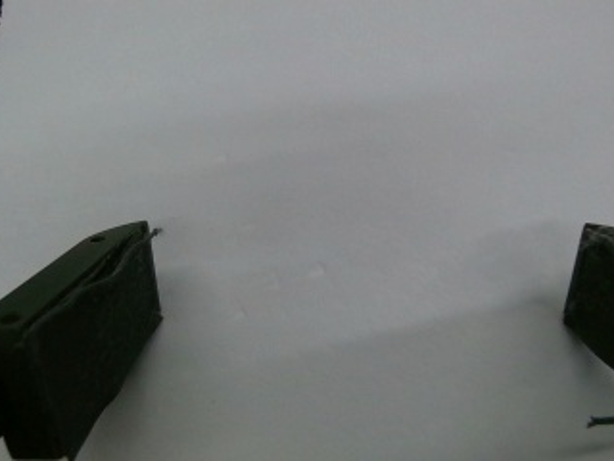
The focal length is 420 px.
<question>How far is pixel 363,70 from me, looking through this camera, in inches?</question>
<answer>The camera is separated from pixel 363,70 by 5.1in.</answer>
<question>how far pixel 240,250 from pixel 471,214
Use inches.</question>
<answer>The Euclidean distance from pixel 240,250 to pixel 471,214 measures 2.3in.</answer>
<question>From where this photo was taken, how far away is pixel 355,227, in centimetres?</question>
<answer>The distance between the lens and pixel 355,227 is 10.6cm.</answer>
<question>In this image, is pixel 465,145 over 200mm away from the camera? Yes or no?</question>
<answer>No</answer>
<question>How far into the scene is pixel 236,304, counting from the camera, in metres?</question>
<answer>The range from the camera to pixel 236,304 is 0.099m.</answer>
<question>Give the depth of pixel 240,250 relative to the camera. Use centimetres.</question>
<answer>The camera sees pixel 240,250 at a depth of 10.4cm.</answer>
